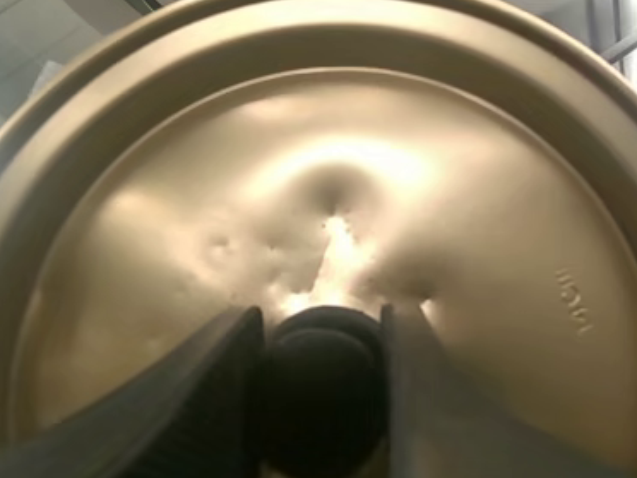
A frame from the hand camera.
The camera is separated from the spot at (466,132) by 160mm.
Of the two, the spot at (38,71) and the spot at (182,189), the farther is the spot at (38,71).
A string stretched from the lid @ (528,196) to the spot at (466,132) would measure 22mm.
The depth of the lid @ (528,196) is 156mm.
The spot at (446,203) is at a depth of 159mm.
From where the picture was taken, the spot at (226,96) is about 166mm away.
